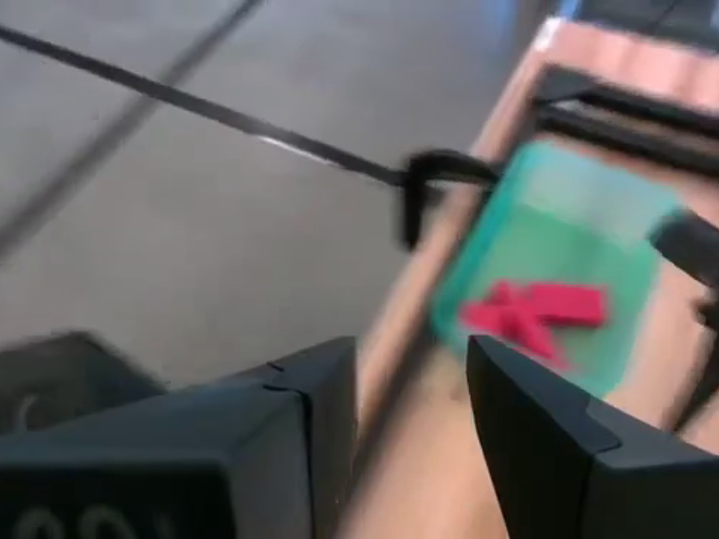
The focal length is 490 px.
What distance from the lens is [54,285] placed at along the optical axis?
140.2 centimetres

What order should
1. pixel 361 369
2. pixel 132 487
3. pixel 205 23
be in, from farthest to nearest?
1. pixel 205 23
2. pixel 361 369
3. pixel 132 487

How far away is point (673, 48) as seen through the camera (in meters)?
0.515

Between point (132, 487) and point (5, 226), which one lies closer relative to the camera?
point (132, 487)

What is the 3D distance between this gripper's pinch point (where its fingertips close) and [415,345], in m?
0.256

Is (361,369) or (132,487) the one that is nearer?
(132,487)

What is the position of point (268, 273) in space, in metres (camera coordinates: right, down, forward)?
(-0.254, 0.011, 1.371)

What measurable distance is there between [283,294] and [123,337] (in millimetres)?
438

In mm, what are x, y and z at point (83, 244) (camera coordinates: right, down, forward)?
(-834, -74, 1470)

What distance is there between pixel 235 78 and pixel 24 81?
0.852m

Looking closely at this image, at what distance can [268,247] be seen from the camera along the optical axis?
1.413m

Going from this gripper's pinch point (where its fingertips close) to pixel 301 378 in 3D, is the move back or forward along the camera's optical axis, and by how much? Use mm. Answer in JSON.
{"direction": "back", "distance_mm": 31}

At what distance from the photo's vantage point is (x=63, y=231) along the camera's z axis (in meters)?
1.503

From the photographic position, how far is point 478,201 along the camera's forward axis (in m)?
0.428

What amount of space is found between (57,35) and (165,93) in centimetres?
70.4

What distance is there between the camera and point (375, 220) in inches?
56.95

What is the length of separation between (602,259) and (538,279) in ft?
0.191

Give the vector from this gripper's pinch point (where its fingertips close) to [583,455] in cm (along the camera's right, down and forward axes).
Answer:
(1.6, 0.3, -5.1)

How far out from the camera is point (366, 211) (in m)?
1.465

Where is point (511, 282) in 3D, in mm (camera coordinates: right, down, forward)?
(122, 10, 388)

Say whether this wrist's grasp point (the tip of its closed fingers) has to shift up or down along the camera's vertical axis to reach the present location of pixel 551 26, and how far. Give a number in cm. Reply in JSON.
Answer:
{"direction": "up", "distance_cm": 30.0}

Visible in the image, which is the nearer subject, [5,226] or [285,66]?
[5,226]

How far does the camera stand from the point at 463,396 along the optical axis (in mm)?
349

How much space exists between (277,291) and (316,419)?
4.227ft

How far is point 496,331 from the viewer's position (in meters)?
0.348

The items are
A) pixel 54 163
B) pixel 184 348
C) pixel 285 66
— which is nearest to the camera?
pixel 184 348
